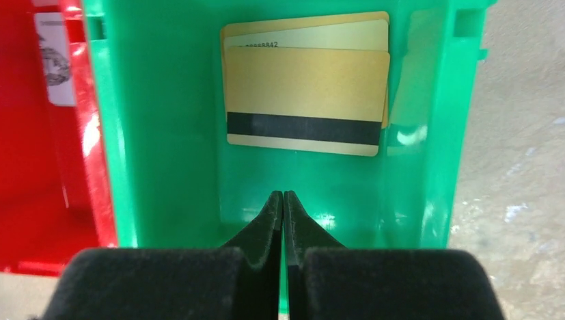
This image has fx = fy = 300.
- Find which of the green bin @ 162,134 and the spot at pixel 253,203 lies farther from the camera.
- The spot at pixel 253,203.
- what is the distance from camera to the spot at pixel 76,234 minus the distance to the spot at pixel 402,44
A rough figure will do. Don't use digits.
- Six centimetres.
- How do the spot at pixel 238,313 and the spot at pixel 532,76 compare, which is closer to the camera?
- The spot at pixel 238,313.
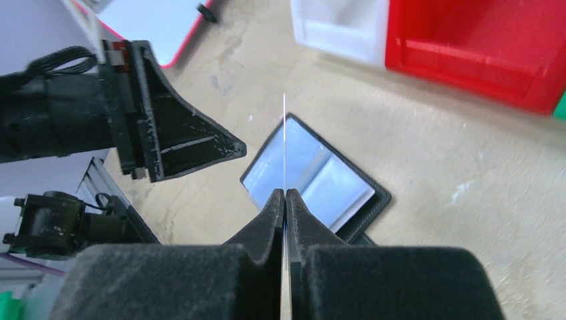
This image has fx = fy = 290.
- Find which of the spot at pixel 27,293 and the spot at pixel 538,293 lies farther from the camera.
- The spot at pixel 27,293.
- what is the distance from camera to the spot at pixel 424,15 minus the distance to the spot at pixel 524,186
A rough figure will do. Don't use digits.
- Four centimetres.
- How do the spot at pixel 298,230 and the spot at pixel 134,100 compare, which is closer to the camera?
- The spot at pixel 298,230.
